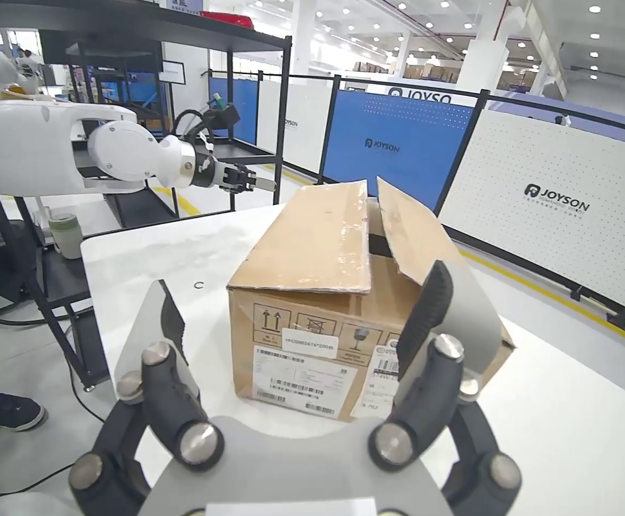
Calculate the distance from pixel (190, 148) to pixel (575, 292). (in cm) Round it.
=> 260 cm
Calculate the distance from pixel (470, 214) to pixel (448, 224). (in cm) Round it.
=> 22 cm
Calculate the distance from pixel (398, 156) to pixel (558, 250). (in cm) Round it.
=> 151 cm
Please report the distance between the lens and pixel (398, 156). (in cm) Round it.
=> 256 cm
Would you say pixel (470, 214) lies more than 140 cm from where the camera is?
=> yes
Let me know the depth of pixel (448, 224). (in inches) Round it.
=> 95 in
